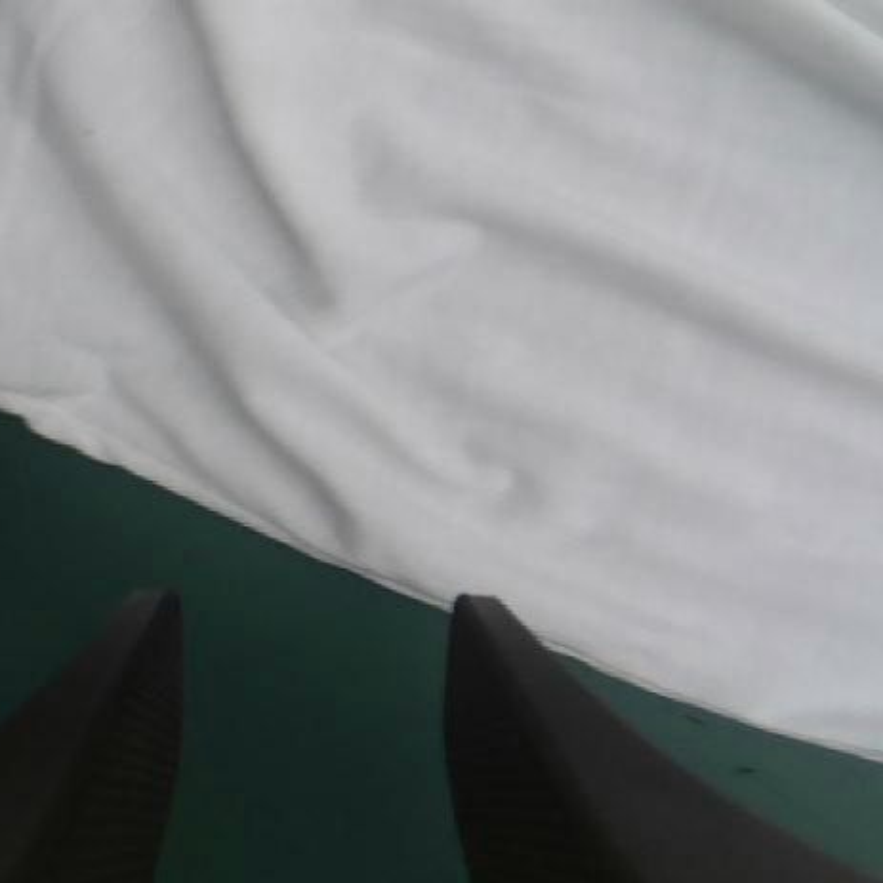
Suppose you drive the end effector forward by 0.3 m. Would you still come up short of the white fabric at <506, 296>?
no

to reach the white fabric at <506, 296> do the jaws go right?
yes

